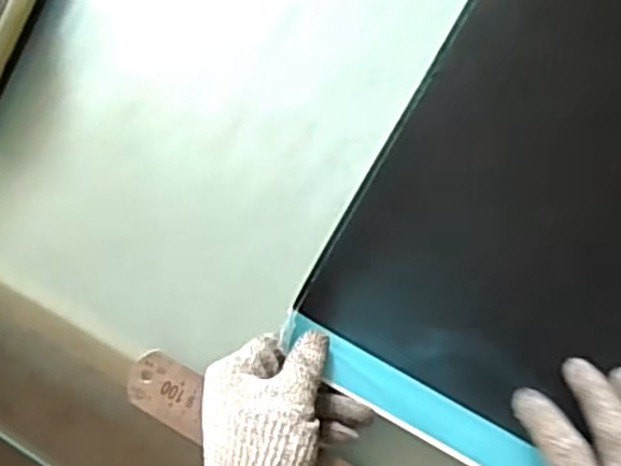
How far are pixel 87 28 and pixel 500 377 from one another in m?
0.371

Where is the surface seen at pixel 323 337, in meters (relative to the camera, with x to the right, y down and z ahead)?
(0.008, 0.063, 0.428)

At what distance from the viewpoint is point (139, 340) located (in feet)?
1.533

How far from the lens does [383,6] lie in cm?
51.6

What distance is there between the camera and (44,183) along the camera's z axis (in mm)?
512

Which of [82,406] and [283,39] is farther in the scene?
[283,39]

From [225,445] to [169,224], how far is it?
6.78 inches

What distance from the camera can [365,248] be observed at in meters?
0.446

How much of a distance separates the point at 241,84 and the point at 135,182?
0.098 metres

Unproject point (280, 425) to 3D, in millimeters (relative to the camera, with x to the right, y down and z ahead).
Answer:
(-16, 101, 373)

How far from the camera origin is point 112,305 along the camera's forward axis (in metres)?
0.476

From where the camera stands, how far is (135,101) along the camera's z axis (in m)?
0.514

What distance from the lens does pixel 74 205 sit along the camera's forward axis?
503mm

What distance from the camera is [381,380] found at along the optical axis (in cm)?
43.4

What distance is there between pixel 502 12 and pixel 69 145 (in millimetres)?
300

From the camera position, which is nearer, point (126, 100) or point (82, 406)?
point (82, 406)

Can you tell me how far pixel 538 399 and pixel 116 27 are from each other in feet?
1.238

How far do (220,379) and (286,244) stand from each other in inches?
4.50

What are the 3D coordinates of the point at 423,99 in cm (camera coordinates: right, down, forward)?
(7.0, -8.1, 47.0)

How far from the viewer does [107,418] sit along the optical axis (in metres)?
0.458
